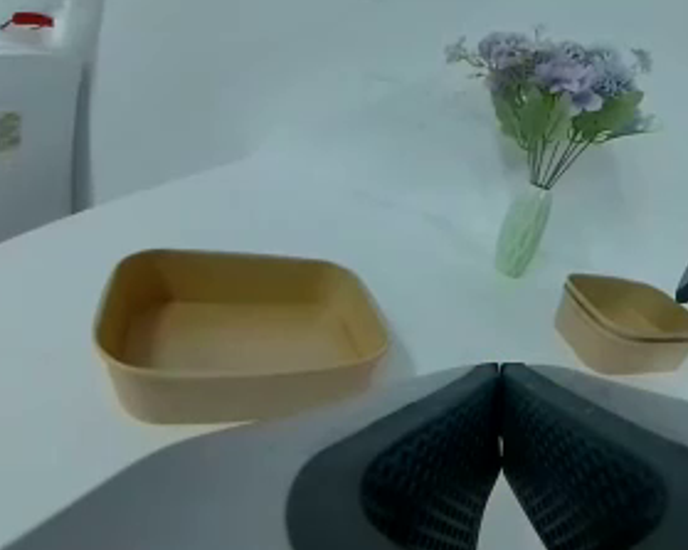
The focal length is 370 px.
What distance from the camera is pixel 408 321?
1.121 ft

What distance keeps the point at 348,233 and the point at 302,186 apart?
15.2 cm

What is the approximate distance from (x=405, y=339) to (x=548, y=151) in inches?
10.94

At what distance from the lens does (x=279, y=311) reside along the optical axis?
1.021 ft

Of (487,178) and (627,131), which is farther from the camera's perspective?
(487,178)

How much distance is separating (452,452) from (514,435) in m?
0.023

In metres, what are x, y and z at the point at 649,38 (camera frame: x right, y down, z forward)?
(0.438, -0.353, 0.353)

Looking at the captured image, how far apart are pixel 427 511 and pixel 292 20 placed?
63.3 centimetres

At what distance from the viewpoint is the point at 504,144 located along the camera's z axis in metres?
0.502

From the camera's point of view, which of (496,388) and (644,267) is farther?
(644,267)

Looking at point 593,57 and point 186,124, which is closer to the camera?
point 593,57

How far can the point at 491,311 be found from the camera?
37.9 centimetres

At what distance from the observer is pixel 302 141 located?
0.603 m

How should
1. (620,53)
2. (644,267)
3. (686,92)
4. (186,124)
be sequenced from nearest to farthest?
(620,53) < (686,92) < (644,267) < (186,124)

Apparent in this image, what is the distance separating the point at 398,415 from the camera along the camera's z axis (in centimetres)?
8.8

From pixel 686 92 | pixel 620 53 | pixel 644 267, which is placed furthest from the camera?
pixel 644 267

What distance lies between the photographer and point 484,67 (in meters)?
0.357

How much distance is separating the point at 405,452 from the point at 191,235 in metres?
0.359

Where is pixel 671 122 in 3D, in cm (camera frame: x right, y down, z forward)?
(50.3, -22.8, 39.6)

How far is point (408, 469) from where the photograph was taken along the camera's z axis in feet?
0.256

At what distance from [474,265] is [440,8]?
1.250ft

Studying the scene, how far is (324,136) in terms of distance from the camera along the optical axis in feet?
1.929

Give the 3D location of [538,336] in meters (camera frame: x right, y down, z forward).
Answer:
(0.191, 0.071, 0.351)
